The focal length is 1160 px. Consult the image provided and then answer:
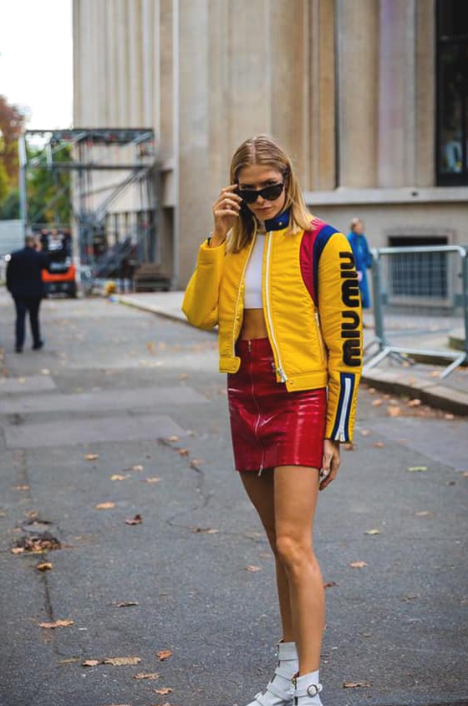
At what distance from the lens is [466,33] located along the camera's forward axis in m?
26.3

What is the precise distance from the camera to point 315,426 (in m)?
3.97

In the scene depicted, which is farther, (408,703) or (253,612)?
(253,612)

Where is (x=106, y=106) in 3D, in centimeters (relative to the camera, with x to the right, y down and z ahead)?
(-651, -1257, 5917)

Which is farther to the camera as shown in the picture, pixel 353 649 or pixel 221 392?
pixel 221 392

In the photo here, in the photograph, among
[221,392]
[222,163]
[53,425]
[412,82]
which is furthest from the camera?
[222,163]

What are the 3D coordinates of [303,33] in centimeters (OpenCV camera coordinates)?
(195, -892, 3241)

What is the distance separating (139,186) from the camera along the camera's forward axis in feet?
145

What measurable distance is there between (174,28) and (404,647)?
35.8 m

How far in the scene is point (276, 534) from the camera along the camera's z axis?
405 centimetres

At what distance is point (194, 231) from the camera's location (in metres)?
38.9

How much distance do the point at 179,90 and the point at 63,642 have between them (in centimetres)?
3449

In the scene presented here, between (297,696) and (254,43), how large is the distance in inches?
1361

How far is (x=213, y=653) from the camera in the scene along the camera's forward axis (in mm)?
4851

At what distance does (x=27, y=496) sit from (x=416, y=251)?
24.2 feet

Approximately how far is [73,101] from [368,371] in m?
65.6

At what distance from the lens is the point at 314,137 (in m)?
31.5

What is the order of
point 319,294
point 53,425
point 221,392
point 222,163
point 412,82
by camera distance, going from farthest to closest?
point 222,163 > point 412,82 > point 221,392 > point 53,425 > point 319,294

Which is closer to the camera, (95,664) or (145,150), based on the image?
(95,664)

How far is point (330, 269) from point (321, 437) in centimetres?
57

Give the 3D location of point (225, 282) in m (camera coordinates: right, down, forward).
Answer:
(-0.03, -0.25, 4.12)

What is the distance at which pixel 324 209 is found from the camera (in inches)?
1120

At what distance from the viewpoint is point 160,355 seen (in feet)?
61.0
